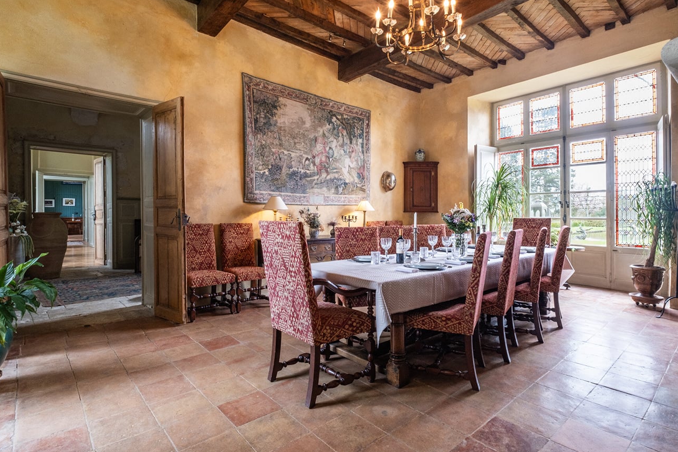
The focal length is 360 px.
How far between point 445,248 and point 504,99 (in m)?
4.31

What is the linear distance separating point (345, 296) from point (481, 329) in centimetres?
137

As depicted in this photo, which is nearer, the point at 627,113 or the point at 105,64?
the point at 105,64

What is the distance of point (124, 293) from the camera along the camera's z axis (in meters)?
5.23

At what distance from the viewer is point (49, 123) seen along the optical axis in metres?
6.66

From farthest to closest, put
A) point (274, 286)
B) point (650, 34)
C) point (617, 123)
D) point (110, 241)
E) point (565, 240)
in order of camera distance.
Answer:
point (110, 241)
point (617, 123)
point (650, 34)
point (565, 240)
point (274, 286)

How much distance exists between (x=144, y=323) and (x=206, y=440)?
2.49 meters

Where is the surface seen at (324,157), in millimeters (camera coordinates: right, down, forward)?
(-219, -1078, 5634)

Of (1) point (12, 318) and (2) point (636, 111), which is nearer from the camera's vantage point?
(1) point (12, 318)

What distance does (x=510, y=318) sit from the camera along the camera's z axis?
2827mm

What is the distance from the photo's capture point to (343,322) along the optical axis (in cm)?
215

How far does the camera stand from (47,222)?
673 cm

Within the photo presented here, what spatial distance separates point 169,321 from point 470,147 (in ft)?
17.8

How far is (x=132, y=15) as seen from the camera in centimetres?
394

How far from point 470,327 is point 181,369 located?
2045mm

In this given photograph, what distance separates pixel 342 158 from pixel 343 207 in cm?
79

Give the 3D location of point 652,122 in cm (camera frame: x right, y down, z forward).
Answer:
(441, -146, 482)

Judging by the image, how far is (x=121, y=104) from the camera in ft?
13.5

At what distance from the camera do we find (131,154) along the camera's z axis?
7573 millimetres

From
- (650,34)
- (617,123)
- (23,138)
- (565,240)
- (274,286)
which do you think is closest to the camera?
(274,286)

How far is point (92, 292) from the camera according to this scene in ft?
17.5

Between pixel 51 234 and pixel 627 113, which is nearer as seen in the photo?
pixel 627 113

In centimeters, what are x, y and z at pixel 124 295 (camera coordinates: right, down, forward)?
(-295, 96, 510)
